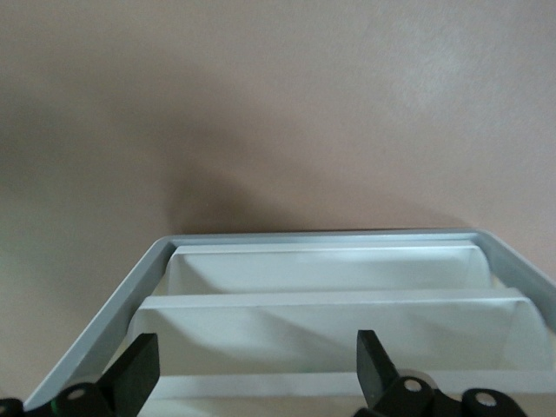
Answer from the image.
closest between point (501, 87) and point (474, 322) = Point (474, 322).
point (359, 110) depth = 10.1 inches.
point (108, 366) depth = 7.2 inches.
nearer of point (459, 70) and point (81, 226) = Point (459, 70).
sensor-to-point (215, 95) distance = 10.1 inches.
